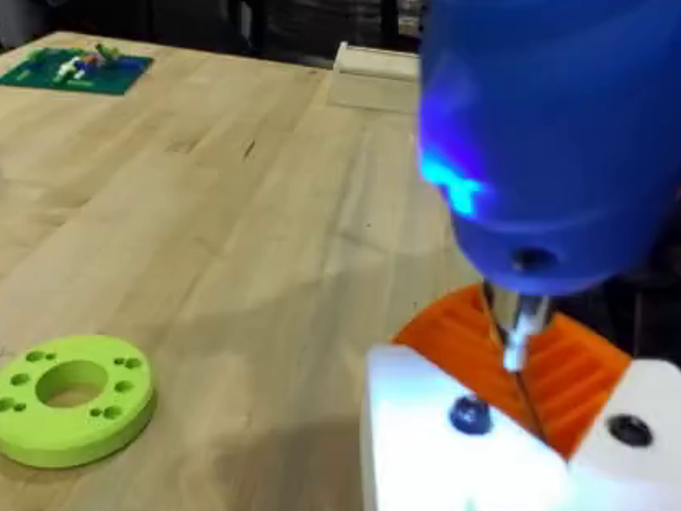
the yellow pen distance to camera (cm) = Yellow pen not found
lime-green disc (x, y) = (71, 397)
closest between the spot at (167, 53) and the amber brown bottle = Not in frame
